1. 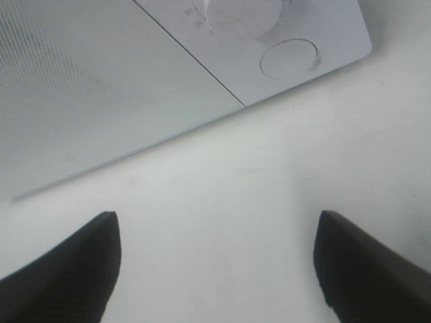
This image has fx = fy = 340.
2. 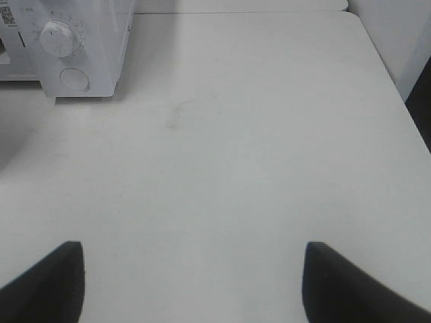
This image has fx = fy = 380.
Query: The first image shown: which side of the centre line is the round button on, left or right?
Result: right
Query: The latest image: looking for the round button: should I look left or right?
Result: left
